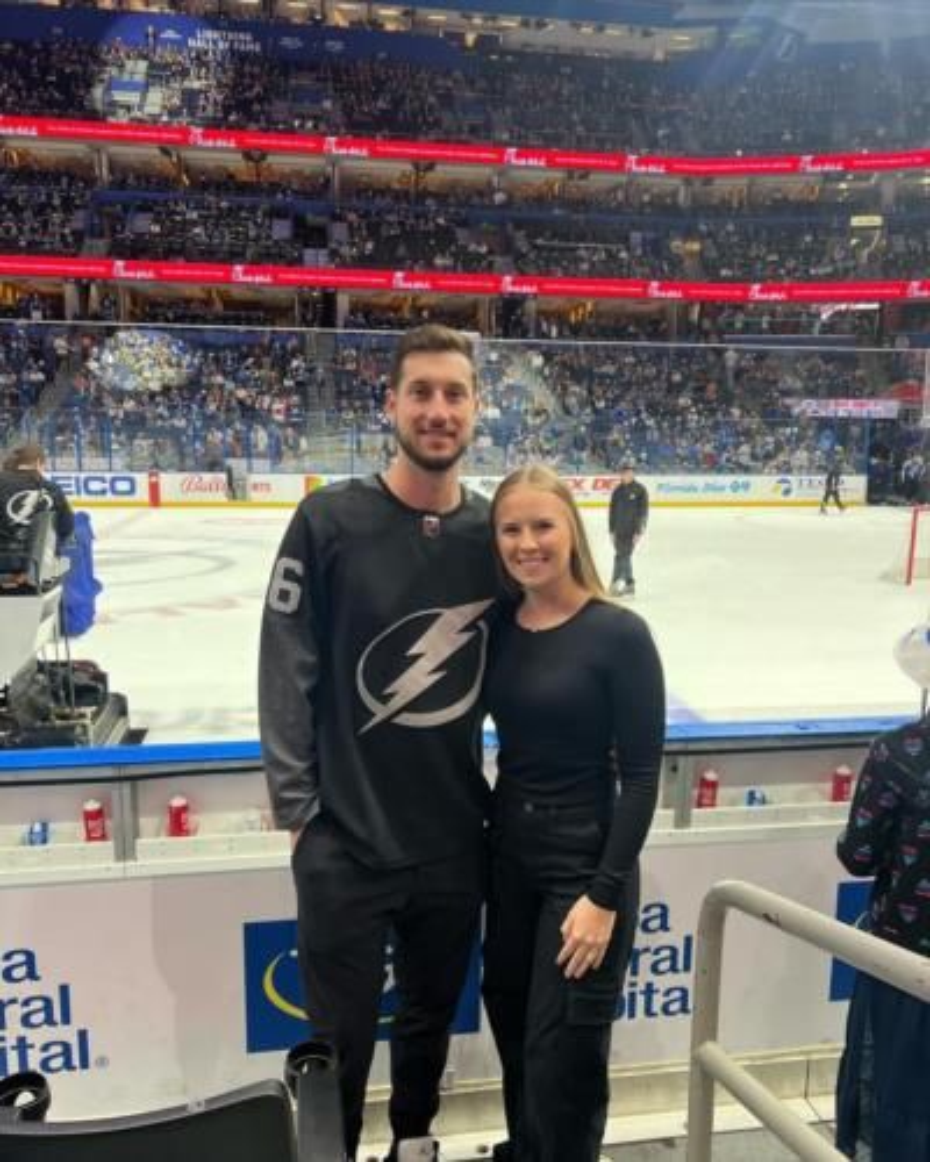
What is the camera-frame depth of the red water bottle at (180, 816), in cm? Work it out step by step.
Edges: (179, 795), (179, 837)
Real size across the view ≈ 8.8 cm
Apparent size = 837 - 795 = 42 px
Focal length ≈ 1020 px
Distance = focal length × real size / apparent size = 1020 × 8.8 / 42 = 213.7 cm
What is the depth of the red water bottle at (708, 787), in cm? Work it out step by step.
Edges: (710, 770), (705, 808)
Real size across the view ≈ 9.0 cm
Apparent size = √((710 - 705)² + (808 - 770)²) = 38 px
Distance = focal length × real size / apparent size = 1020 × 9.0 / 38 = 241.6 cm
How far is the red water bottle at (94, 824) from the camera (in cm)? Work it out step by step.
Edges: (92, 799), (95, 842)
Real size across the view ≈ 8.9 cm
Apparent size = √((95 - 92)² + (842 - 799)²) = 43 px
Distance = focal length × real size / apparent size = 1020 × 8.9 / 43 = 211.1 cm
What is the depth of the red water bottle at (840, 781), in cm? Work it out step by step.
Edges: (844, 765), (840, 802)
Real size across the view ≈ 9.0 cm
Apparent size = √((844 - 840)² + (802 - 765)²) = 37 px
Distance = focal length × real size / apparent size = 1020 × 9.0 / 37 = 248.1 cm
